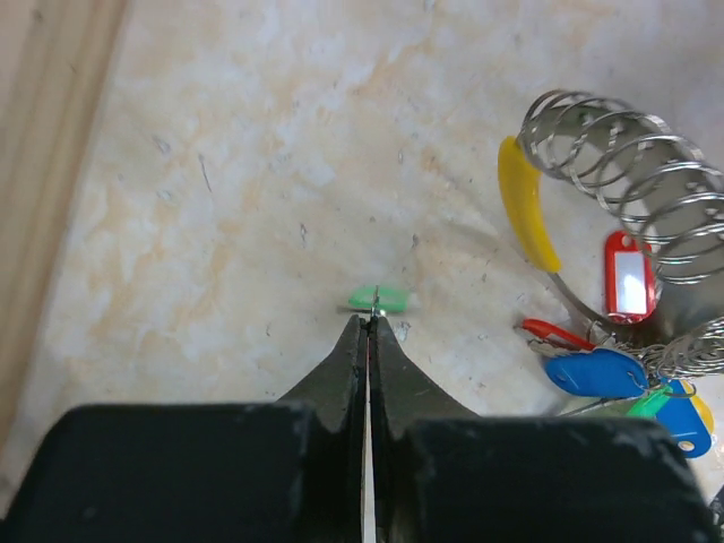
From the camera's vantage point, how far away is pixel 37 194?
0.180 m

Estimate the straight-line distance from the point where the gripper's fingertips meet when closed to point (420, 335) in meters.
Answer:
0.065

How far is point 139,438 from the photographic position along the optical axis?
3.3 cm

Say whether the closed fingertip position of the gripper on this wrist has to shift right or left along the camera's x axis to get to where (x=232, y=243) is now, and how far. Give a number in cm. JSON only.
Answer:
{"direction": "left", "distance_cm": 6.5}

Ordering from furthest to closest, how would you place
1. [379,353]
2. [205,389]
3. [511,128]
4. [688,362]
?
[511,128]
[205,389]
[688,362]
[379,353]

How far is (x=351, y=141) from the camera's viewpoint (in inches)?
8.57

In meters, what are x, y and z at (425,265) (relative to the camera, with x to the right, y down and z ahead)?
(0.028, -0.003, 0.212)

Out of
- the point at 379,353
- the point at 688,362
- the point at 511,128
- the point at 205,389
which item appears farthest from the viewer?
the point at 511,128

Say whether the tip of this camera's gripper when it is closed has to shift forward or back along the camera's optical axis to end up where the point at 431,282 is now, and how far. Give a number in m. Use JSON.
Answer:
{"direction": "forward", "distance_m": 0.062}

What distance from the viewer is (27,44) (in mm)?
163

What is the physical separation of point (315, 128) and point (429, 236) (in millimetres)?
78

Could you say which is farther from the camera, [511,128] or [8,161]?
[511,128]

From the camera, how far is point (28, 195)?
17.6 cm

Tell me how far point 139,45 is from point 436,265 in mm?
183

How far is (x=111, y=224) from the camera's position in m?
0.207

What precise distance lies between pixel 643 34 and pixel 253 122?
0.210 metres

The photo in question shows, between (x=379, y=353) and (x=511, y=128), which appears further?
(x=511, y=128)

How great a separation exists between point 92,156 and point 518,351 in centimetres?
22.4

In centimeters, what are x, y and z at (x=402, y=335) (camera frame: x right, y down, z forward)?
(1.6, 3.0, 20.8)

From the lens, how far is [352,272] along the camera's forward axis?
21.0cm

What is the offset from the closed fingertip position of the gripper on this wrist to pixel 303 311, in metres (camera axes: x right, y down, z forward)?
(-0.031, -0.001, 0.058)

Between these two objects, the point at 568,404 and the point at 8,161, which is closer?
the point at 8,161

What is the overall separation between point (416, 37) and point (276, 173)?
3.99 inches

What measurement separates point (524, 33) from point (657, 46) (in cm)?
7.2

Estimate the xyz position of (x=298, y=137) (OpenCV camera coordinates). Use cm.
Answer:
(-3.4, -6.6, 21.6)

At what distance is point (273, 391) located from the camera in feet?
0.662

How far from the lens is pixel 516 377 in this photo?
208 millimetres
